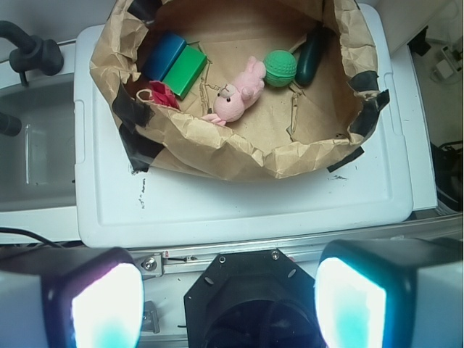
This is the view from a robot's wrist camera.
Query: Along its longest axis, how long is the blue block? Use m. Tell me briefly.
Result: 0.061 m or so.
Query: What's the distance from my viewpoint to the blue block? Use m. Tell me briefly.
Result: About 0.276 m from the camera.
